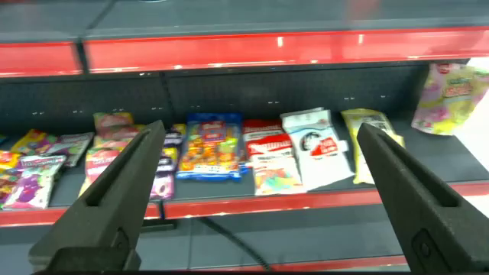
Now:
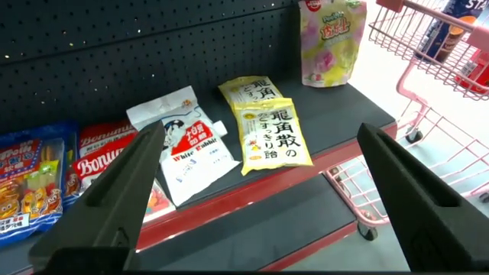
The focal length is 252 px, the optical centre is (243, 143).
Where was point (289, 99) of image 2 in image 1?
[401, 137]
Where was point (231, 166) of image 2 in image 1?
[348, 175]
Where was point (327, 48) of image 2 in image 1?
[445, 104]
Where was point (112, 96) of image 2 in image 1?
[269, 103]
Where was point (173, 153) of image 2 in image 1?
[309, 154]
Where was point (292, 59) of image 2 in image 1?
[407, 103]
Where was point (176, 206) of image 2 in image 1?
[307, 190]
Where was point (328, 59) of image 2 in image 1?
[443, 113]
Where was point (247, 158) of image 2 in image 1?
[360, 173]
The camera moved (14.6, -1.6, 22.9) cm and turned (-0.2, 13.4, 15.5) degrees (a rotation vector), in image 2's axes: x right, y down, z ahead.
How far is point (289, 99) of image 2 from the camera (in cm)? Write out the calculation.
In image 1: (401, 137)
Lens distortion: small
Without the rotation = (401, 137) rotated by (0.2, -13.4, -15.5) degrees = (322, 107)
Shift in x = 322 - 289 = 33 px
Pixels from centre = 322 - 243 = 79 px
Depth = (focal length * move right - pixels from centre * move ahead) / shift = (252 * 14.6 - 79 * 22.9) / 33 = (3679.2 - 1809.1) / 33 = 1870.1 / 33 = 56.7 cm
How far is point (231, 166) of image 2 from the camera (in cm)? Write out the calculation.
In image 1: (348, 175)
Lens distortion: small
Without the rotation = (348, 175) rotated by (0.2, -13.4, -15.5) degrees = (289, 152)
Shift in x = 289 - 231 = 58 px
Pixels from centre = 289 - 243 = 46 px
Depth = (focal length * move right - pixels from centre * move ahead) / shift = (252 * 14.6 - 46 * 22.9) / 58 = (3679.2 - 1053.4) / 58 = 2625.8 / 58 = 45.3 cm
